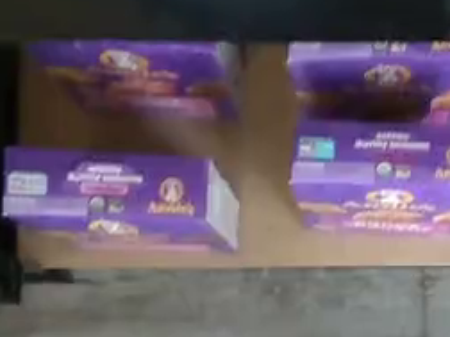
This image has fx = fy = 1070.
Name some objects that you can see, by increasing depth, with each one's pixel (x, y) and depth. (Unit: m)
purple snack box: [97, 198]; 0.731 m
purple snack box: [188, 79]; 0.817 m

